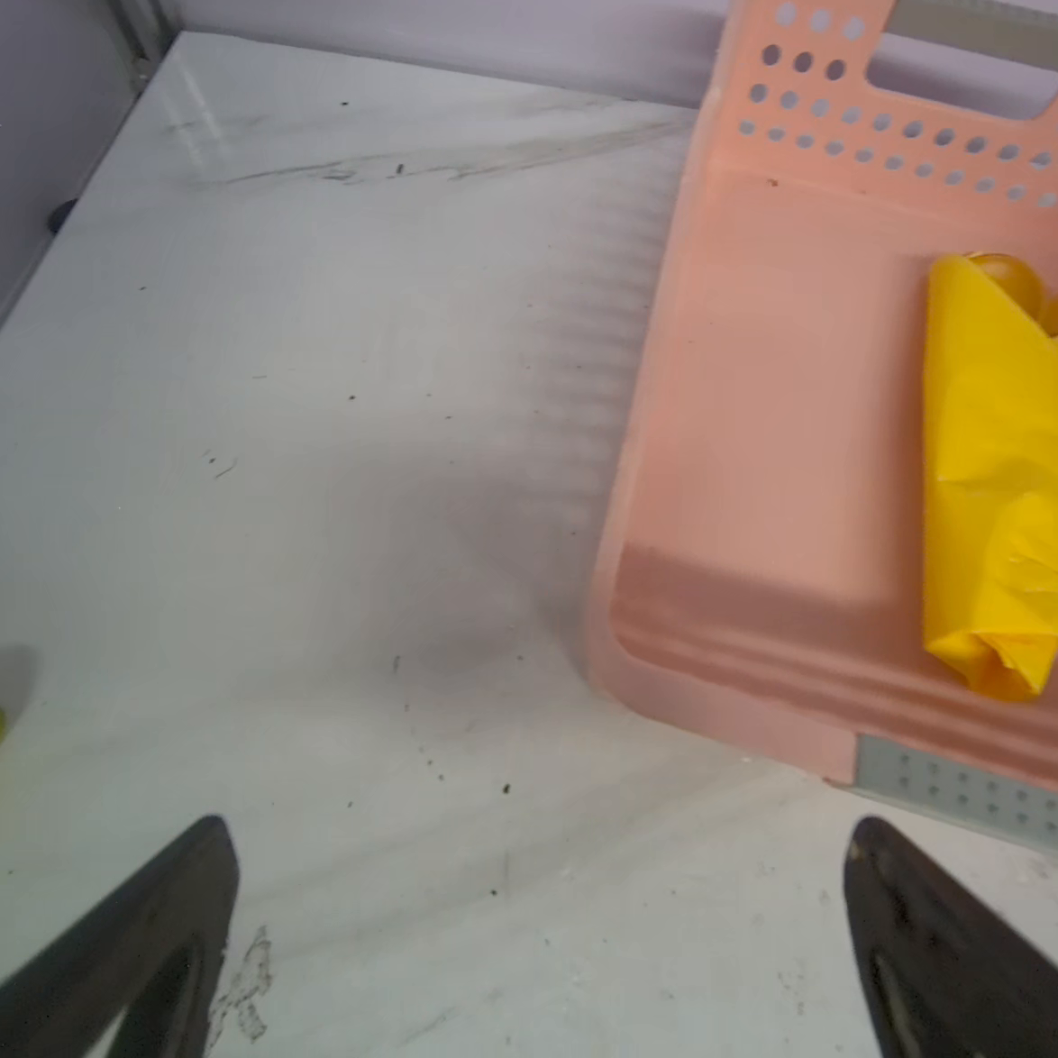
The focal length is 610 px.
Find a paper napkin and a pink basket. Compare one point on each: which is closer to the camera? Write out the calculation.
Paper napkin: pixel (998, 482), depth ≈ 22.2 cm
Pink basket: pixel (775, 398), depth ≈ 26.6 cm
Depths: 22.2 < 26.6
Answer: paper napkin
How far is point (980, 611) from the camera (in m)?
0.199
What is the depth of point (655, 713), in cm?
13.7
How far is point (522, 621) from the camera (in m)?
0.225
